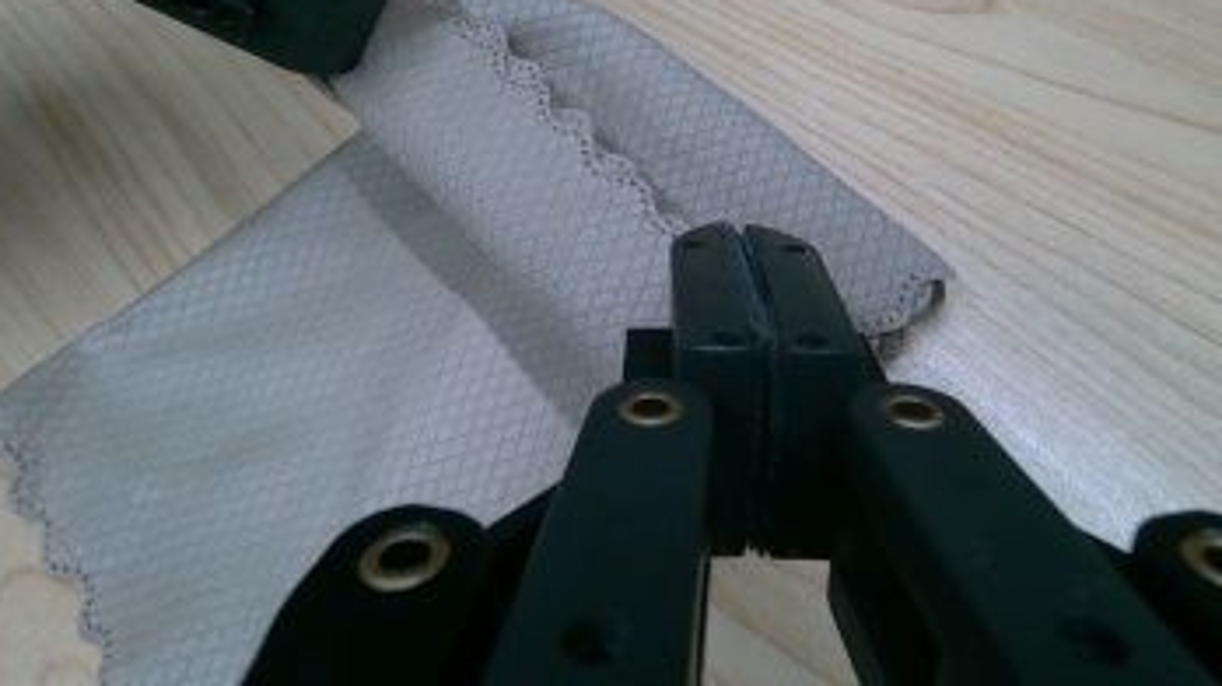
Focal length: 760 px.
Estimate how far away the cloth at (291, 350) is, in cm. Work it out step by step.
Actual size ~ 16.1 cm
Endpoints: (14, 496), (749, 111)
Size in pixels = sqrt((749 - 14)**2 + (496 - 111)**2) = 830 px
Depth = focal length * actual size / size in pixels = 760 * 16.1 / 830 = 14.7 cm
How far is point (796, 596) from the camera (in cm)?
12.0
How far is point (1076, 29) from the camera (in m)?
0.17
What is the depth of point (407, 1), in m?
0.14
